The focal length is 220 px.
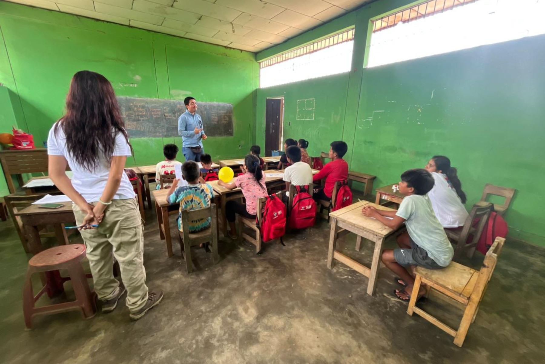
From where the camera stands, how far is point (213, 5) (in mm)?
4113

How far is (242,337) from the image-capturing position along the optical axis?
1.51 metres

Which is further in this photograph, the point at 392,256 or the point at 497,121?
the point at 497,121

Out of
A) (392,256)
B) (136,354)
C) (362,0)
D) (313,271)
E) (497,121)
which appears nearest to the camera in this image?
(136,354)

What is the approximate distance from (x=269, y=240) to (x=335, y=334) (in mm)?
1069

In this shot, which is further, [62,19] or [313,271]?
[62,19]

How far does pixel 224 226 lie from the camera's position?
279 cm

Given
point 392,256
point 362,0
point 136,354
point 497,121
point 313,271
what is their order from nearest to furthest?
point 136,354
point 392,256
point 313,271
point 497,121
point 362,0

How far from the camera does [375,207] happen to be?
2.20 m

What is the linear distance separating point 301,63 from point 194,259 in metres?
5.50

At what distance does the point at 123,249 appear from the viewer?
4.86 ft

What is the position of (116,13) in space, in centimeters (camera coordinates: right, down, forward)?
(-324, -349, 452)

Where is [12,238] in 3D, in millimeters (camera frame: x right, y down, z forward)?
(-3196, 691, 2668)

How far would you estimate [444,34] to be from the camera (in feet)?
10.8

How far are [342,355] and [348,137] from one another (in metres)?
4.10

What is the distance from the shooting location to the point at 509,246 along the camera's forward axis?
272 centimetres

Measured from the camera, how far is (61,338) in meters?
1.47

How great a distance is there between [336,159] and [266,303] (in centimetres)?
208

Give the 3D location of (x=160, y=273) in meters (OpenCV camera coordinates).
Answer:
(-1.09, 0.89, 2.11)

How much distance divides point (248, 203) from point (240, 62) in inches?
232

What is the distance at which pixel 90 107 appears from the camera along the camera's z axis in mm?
1226

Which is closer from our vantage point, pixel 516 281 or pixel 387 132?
pixel 516 281

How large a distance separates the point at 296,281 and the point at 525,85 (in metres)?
3.62
